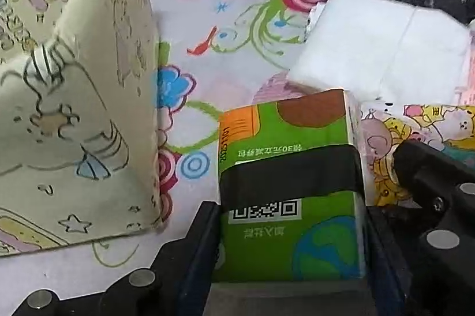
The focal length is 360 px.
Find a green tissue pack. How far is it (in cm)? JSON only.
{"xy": [291, 170], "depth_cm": 11.6}
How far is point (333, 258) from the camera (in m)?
0.094
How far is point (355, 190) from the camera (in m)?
0.107
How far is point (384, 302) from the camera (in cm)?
7.8
